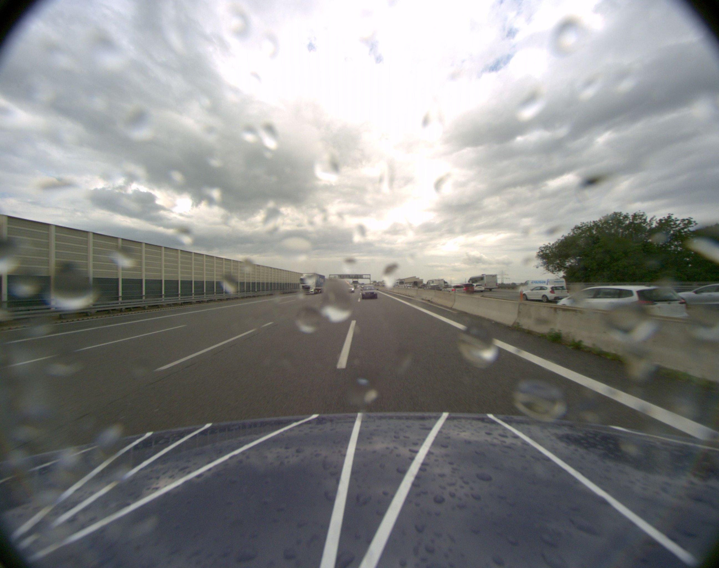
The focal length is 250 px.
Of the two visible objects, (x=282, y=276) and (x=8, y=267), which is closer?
(x=8, y=267)

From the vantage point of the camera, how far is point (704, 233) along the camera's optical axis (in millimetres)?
55767

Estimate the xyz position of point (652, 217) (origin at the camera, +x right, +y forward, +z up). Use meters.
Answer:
(66.82, 57.80, 15.86)

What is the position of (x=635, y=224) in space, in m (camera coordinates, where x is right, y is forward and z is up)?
(61.64, 56.78, 14.01)

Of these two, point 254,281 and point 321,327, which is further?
point 254,281

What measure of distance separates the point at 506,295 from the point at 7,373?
3520 cm

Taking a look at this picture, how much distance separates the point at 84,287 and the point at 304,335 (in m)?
18.0

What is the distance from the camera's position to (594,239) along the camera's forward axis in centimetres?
6323

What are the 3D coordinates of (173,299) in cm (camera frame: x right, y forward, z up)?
(-1664, 2245, -112)

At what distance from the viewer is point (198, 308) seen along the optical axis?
2117cm

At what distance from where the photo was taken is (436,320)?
10.6 meters

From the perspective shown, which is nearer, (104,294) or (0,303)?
(0,303)

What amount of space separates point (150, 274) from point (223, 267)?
1115 centimetres

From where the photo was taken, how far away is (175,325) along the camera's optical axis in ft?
38.7

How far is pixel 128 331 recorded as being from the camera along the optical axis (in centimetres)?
1066

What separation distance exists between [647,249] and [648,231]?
5.68 metres

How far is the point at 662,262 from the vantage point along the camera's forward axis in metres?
50.2

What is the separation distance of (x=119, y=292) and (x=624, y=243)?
79.4 metres

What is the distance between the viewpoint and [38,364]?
6133 mm

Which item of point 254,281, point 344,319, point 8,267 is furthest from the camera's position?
point 254,281

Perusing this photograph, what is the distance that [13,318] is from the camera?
12.0 m

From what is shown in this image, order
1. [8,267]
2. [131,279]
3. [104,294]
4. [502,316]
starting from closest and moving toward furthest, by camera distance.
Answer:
[502,316] → [8,267] → [104,294] → [131,279]

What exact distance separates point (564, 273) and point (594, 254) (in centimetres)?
723
